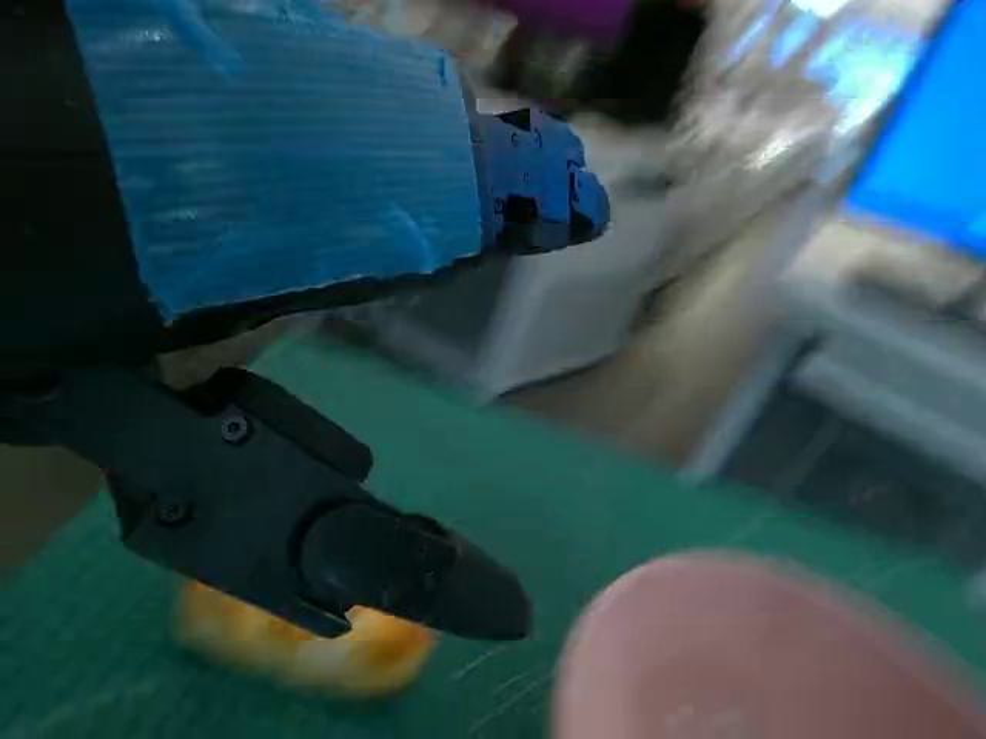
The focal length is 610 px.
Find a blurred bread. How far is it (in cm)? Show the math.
Position in the image: (301, 653)
Edge pixels: (177, 625), (425, 662)
Size in the image = √((425 - 177)² + (662 - 625)²) = 251 px
Actual size ≈ 10.2 cm
Depth = focal length × actual size / size in the image = 610 × 10.2 / 251 = 24.8 cm
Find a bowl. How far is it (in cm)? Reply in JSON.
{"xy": [771, 653], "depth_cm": 26.3}
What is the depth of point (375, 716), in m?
0.252
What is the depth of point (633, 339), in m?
2.288
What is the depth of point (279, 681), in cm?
24.9
